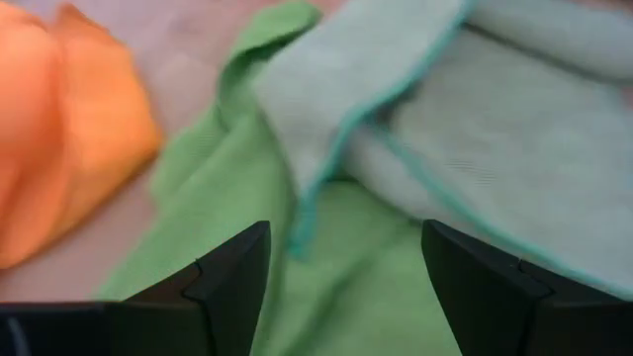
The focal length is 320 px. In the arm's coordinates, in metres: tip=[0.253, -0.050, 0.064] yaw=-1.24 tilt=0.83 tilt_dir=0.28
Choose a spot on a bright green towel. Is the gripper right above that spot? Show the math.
Bright green towel: at (352, 306)
Spot straight below the gripper: (335, 266)
Gap right in the image ≈ 0.007 m
Gap up in the image ≈ -0.017 m
Image right, in the arm's axes = (cos(yaw), sin(yaw)) = (cos(-1.24), sin(-1.24)) = (0.325, -0.946)
Image up, in the arm's axes = (-sin(yaw), cos(yaw)) = (0.946, 0.325)
Move = gap right × image right + gap up × image up = 0.007 × (0.325, -0.946) + (-0.017) × (0.946, 0.325) = (-0.014, -0.012) m
Target = tip + move = (0.253, -0.050) + (-0.014, -0.012) = (0.239, -0.062) m
Distance to move = √((-0.014)² + (-0.012)²) = 0.018 m
Lined up (within 0.02 m)? 0.018 < 0.02, so yes
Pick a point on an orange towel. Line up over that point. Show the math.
Orange towel: at (80, 134)
Spot straight below the gripper: (335, 266)
Gap right in the image ≈ -0.147 m
Gap up in the image ≈ 0.076 m
Image right, in the arm's axes = (cos(yaw), sin(yaw)) = (cos(-1.24), sin(-1.24)) = (0.325, -0.946)
Image up, in the arm's axes = (-sin(yaw), cos(yaw)) = (0.946, 0.325)
Move = gap right × image right + gap up × image up = -0.147 × (0.325, -0.946) + 0.076 × (0.946, 0.325) = (0.024, 0.164) m
Target = tip + move = (0.253, -0.050) + (0.024, 0.164) = (0.277, 0.114) m
Distance to move = √(0.024² + 0.164²) = 0.166 m
Lined up already (within 0.02 m)? 0.166 ≥ 0.02, so no
